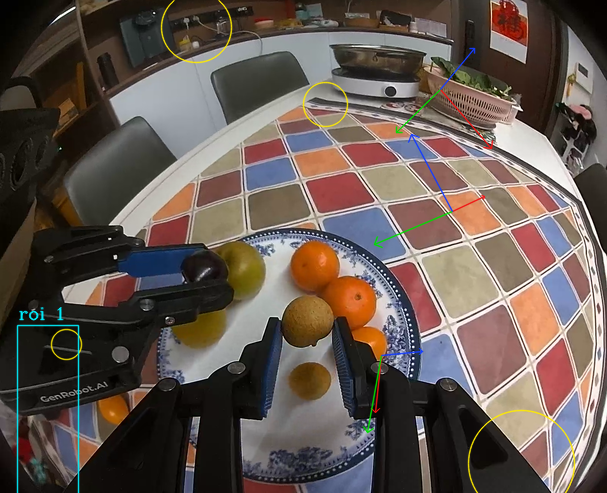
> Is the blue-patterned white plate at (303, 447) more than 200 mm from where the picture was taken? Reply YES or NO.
NO
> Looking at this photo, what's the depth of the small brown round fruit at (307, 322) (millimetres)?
107 mm
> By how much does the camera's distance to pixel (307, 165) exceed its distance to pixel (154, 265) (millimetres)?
195 mm
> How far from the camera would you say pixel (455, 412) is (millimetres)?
50 mm
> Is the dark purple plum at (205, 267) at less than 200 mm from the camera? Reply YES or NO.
YES
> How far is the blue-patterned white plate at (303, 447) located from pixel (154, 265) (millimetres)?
153 mm
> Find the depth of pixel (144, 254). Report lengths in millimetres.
110 mm
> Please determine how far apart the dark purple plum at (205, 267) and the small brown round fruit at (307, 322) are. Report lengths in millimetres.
62 mm
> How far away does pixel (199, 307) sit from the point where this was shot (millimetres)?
104 mm
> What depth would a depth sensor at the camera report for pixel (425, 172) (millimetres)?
281 mm
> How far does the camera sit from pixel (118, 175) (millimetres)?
525 mm
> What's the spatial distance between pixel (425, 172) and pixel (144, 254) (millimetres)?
332 mm
